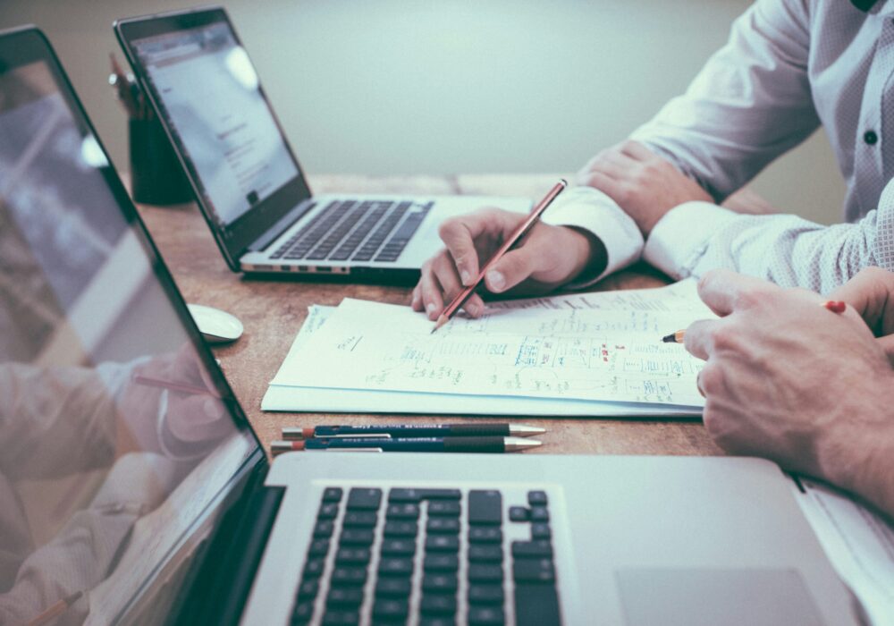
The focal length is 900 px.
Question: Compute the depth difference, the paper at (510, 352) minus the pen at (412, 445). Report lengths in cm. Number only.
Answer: 7.9

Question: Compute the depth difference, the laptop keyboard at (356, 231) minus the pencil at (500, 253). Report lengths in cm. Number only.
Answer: 12.6

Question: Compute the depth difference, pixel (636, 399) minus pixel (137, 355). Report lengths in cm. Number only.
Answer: 8.4

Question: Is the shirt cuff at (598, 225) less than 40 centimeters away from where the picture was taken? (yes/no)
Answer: no

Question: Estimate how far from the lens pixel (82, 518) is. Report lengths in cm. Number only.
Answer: 37.0

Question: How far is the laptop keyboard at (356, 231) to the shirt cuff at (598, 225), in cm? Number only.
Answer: 19.4

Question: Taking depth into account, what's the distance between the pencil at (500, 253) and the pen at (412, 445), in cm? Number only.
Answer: 18.3

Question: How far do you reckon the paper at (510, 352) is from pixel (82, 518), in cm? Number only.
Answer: 25.8

